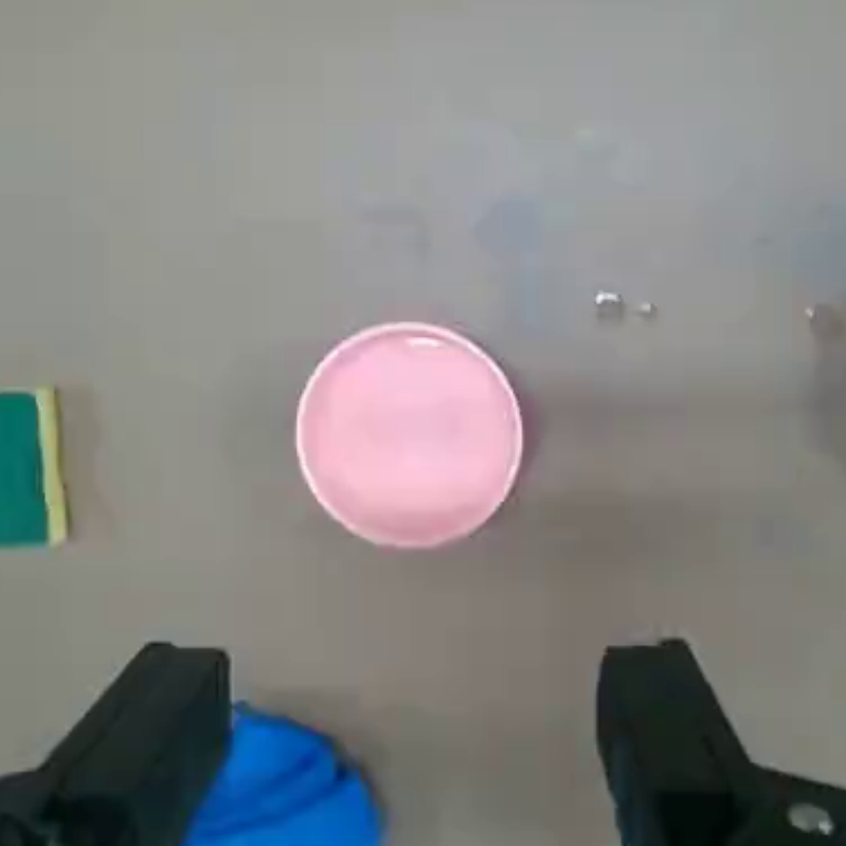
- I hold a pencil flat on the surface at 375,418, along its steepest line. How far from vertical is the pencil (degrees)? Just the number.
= 81
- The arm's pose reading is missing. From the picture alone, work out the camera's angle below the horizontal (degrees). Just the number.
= 78
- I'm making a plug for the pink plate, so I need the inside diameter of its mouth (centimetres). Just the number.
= 12.1
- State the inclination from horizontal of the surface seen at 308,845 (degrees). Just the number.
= 14
